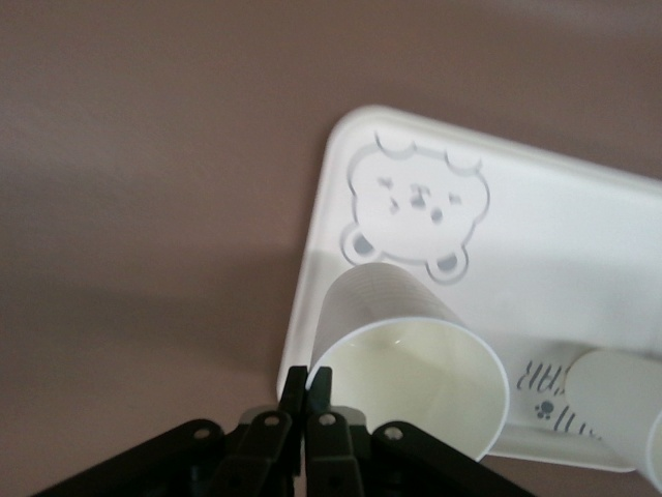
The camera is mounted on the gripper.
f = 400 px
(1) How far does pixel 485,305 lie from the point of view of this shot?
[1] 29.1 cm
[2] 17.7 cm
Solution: 1
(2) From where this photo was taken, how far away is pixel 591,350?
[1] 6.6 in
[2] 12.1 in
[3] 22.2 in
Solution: 2
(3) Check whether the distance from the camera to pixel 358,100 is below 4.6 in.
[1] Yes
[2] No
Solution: 2
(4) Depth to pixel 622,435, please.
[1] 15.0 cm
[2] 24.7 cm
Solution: 2
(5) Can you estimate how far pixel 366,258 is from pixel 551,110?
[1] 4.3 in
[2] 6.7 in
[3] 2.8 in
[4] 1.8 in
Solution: 2
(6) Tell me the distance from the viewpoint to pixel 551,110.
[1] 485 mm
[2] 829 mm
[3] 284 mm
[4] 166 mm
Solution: 3
